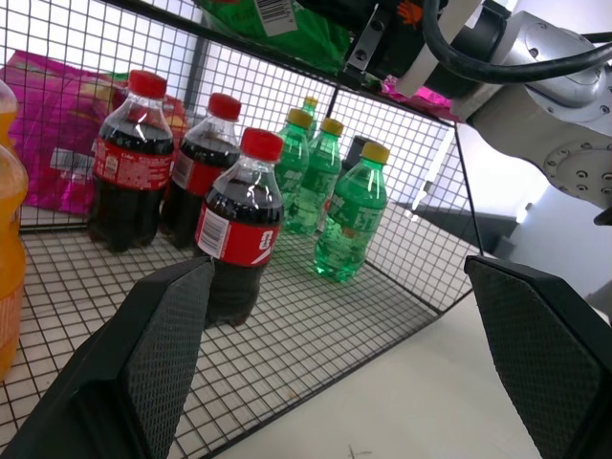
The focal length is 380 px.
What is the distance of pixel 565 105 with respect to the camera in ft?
0.647

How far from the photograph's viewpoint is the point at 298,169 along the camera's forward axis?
0.440m

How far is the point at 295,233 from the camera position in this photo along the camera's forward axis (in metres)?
0.513

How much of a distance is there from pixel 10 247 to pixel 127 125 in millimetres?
152

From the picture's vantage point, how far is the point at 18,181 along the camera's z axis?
0.172 meters

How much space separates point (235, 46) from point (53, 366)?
211 millimetres

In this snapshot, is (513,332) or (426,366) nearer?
(513,332)

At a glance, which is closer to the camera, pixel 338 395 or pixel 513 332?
pixel 513 332

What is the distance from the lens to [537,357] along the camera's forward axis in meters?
0.072

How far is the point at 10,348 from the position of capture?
0.193m

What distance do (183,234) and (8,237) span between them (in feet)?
0.651

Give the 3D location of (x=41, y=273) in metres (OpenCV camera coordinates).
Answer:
(-0.204, 0.032, 0.286)

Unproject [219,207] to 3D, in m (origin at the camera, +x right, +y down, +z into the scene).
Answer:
(-0.061, -0.017, 0.267)

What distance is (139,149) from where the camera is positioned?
0.303 m

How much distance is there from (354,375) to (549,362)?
0.252 m

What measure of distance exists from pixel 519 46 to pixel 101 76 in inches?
17.60

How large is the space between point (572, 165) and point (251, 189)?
0.665ft

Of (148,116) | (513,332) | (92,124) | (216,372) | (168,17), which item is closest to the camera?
(513,332)

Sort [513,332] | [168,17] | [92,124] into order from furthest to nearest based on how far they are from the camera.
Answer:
1. [92,124]
2. [168,17]
3. [513,332]

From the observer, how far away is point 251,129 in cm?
26.1

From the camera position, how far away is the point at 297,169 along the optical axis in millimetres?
439

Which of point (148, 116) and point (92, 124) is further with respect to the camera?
point (92, 124)

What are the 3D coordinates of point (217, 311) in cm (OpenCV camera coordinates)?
(-6.8, 6.2, 29.2)
